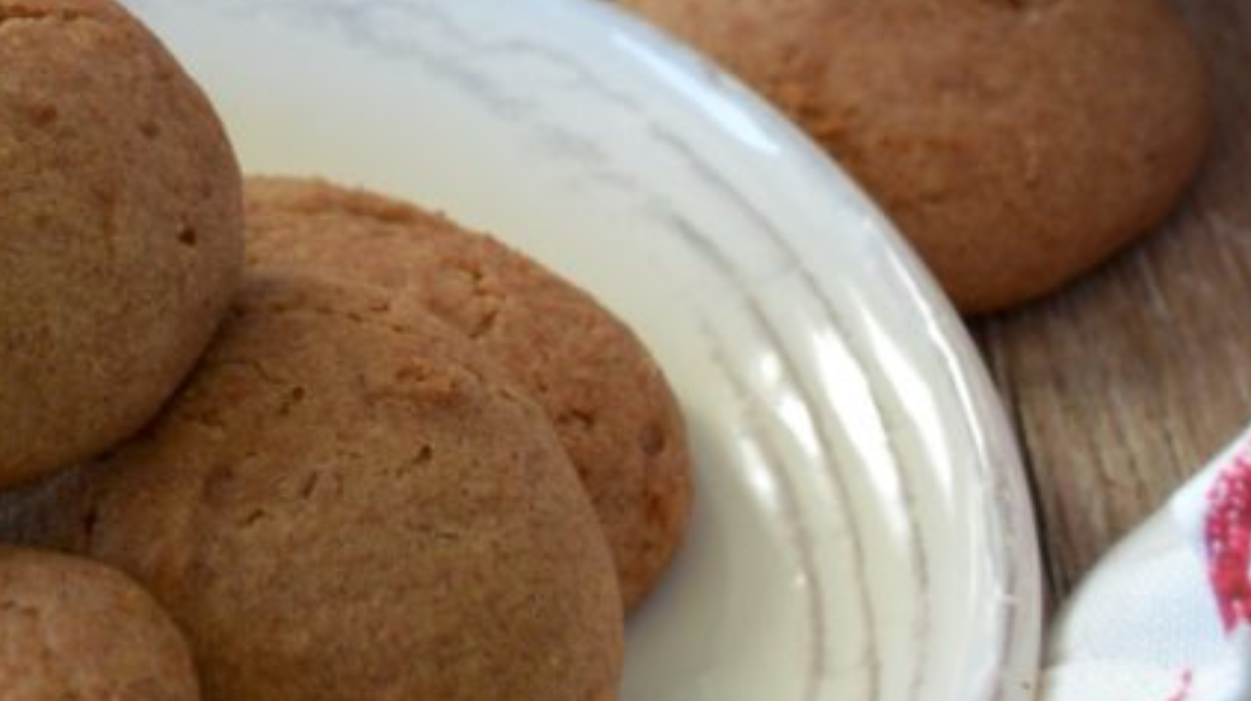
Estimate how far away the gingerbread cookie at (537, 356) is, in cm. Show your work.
Edge pixels: (250, 177), (671, 564)
Physical size ≈ 4.1 cm
Size in pixels = √((671 - 250)² + (564 - 177)²) = 572 px
Focal length ≈ 4340 px
Distance = focal length · physical size / size in pixels = 4340 · 4.1 / 572 = 31.1 cm
